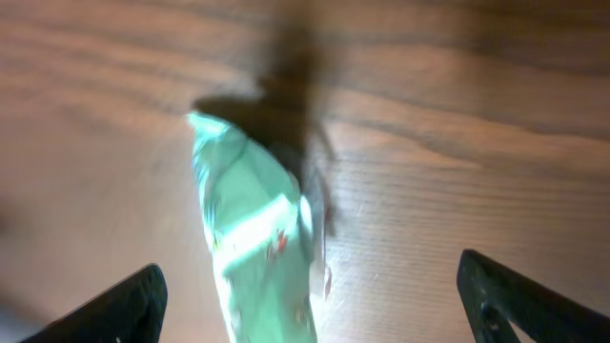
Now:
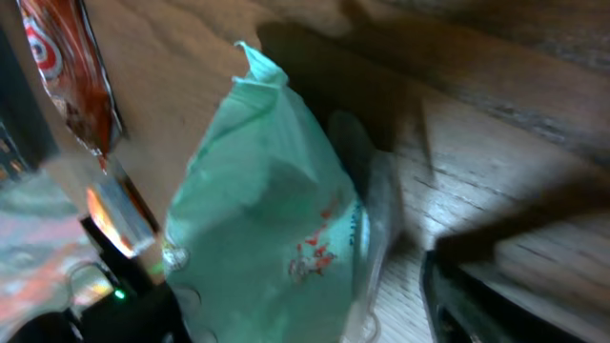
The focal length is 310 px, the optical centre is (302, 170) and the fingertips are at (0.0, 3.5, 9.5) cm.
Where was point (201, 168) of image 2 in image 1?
[222, 194]
